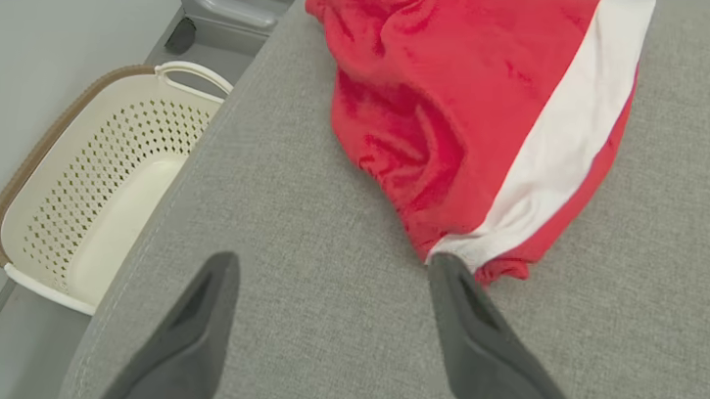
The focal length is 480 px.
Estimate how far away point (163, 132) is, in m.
0.656
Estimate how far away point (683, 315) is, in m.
0.231
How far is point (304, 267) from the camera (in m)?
0.252
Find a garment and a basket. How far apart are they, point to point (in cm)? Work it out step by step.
Garment: at (466, 72), depth ~ 26.1 cm
Basket: at (103, 169), depth ~ 61.3 cm
Difference in the image plane ~ 35.6 cm
Depth difference = 61.3 - 26.1 = 35.2 cm
Distance = sqrt(difference in the image plane**2 + depth difference**2) = sqrt(35.6**2 + 35.2**2) = 50.1 cm
